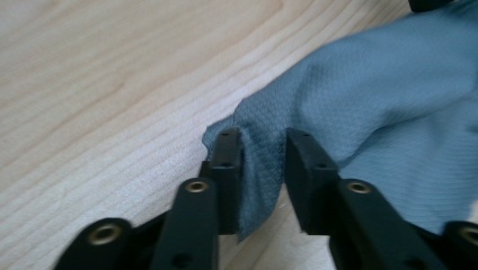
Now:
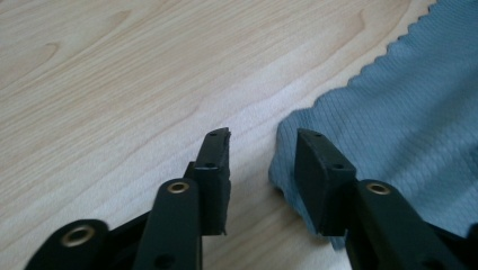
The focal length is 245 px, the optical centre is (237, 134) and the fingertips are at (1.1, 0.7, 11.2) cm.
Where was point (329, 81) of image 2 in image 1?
[249, 54]
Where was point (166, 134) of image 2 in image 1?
[91, 110]
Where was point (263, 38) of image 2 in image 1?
[188, 21]
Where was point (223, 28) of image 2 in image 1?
[151, 13]
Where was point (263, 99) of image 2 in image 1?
[186, 73]
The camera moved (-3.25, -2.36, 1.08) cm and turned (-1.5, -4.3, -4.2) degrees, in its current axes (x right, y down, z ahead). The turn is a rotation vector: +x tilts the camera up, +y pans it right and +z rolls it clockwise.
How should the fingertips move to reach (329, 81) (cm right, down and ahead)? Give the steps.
Match in image 1: (249, 54)
Lens distortion: small
With the camera's turn undone = (249, 54) rotated by (1.5, 4.3, 4.2) degrees = (274, 48)
Disparity in x = 274 - 329 = -55 px
Pixels from centre = 274 - 237 = 37 px
Depth = (focal length × move right - pixels from centre × move ahead) / disparity = (245 × (-3.25) - 37 × 1.08) / (-55) = (-796.25 - 39.96) / (-55) = -836.21 / (-55) = 15.2 cm
Right of the camera = (x - centre x) × depth / focal length = (329 - 237) × 15.2 / 245 = 5.7 cm
Down from the camera = (y - centre y) × depth / focal length = (81 - 134) × 15.2 / 245 = -3.3 cm
Offset = (right, down, depth) - fingertips = (5.7, -3.3, 15.2) - (1.1, 0.7, 11.2) = (4.6, -4.0, 4.0) cm
Between the fingers? no
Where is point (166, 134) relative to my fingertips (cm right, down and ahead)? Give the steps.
Match in image 1: (91, 110)
Lens distortion: small
With the camera's turn undone = (91, 110) rotated by (1.5, 4.3, 4.2) degrees = (117, 95)
Disparity in x = 117 - 166 = -49 px
Pixels from centre = 117 - 237 = -120 px
Depth = (focal length × move right - pixels from centre × move ahead) / disparity = (245 × (-3.25) - (-120) × 1.08) / (-49) = (-796.25 - (-129.6)) / (-49) = -666.65 / (-49) = 13.6 cm
Right of the camera = (x - centre x) × depth / focal length = (166 - 237) × 13.6 / 245 = -3.9 cm
Down from the camera = (y - centre y) × depth / focal length = (134 - 134) × 13.6 / 245 = 0.0 cm
Offset = (right, down, depth) - fingertips = (-3.9, 0.0, 13.6) - (1.1, 0.7, 11.2) = (-5.0, -0.7, 2.4) cm
Between the fingers? no
